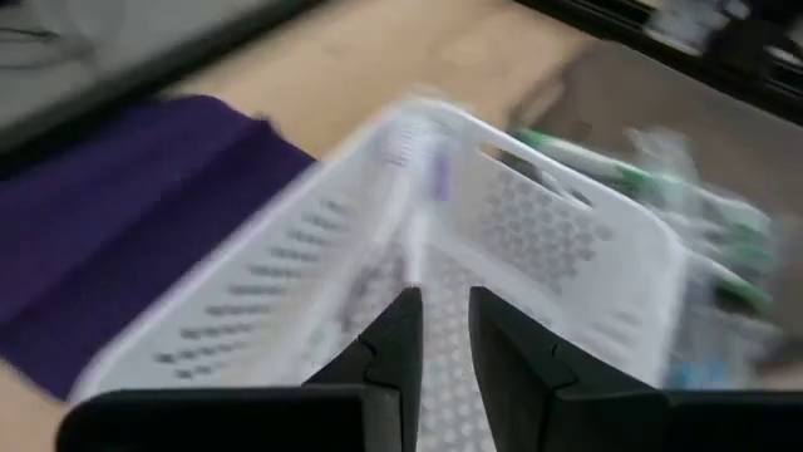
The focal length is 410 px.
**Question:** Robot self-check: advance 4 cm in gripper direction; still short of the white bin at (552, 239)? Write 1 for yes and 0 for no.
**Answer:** 1

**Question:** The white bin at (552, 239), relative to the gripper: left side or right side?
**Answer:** right

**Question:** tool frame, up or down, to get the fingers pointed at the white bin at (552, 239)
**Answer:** down

